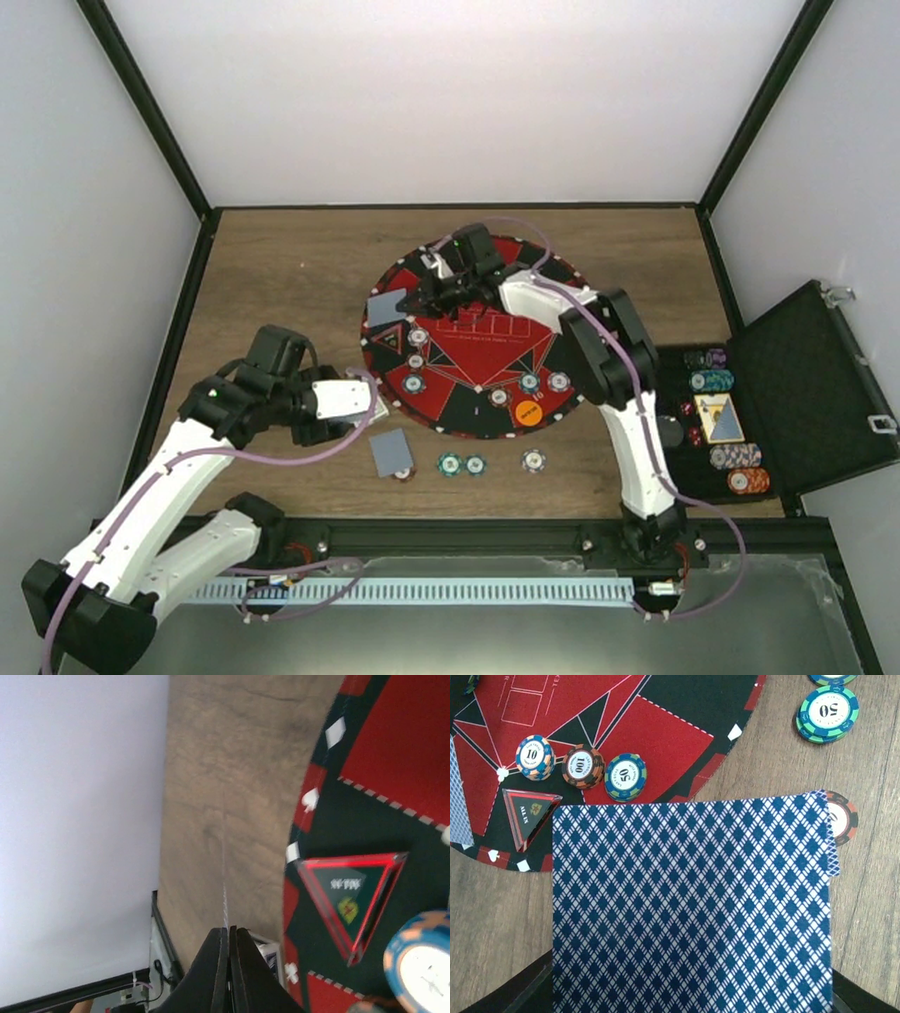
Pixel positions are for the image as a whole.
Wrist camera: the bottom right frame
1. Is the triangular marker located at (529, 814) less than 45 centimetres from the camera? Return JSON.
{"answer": true}
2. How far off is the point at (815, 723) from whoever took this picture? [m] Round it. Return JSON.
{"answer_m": 0.22}
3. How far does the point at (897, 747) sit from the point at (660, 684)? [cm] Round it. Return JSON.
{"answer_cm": 20}
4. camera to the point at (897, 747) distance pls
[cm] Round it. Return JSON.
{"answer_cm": 21}
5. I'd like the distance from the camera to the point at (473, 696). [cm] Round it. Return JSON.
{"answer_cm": 34}
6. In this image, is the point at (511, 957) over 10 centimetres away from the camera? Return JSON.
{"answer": true}
